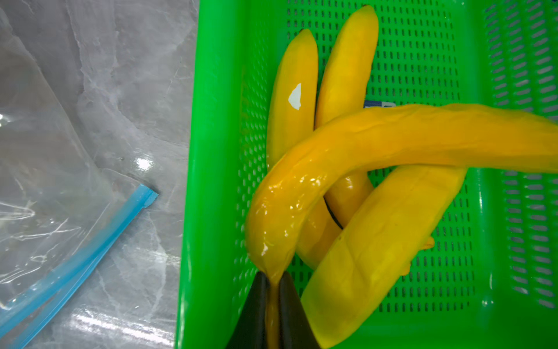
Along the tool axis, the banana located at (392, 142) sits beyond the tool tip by 33 mm.
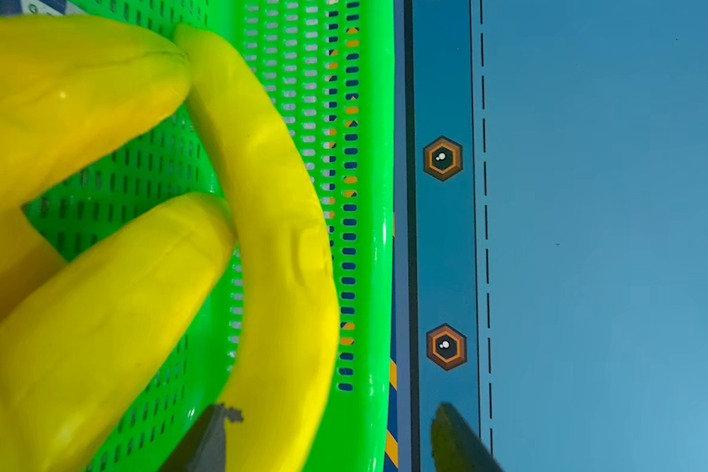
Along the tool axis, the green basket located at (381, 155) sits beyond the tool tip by 145 mm.
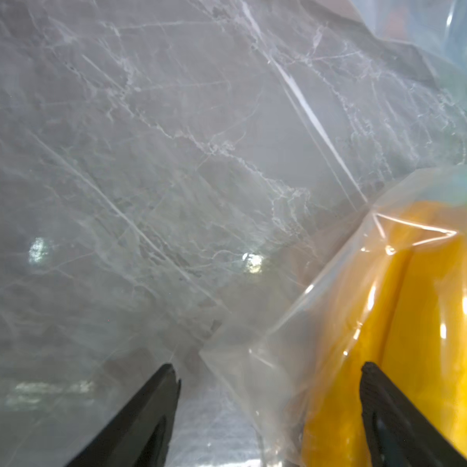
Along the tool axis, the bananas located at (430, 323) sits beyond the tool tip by 20 mm.
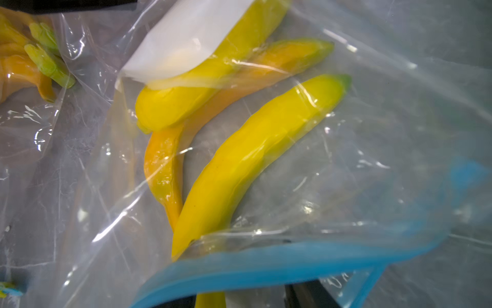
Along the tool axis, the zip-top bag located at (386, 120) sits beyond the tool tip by 69 mm.
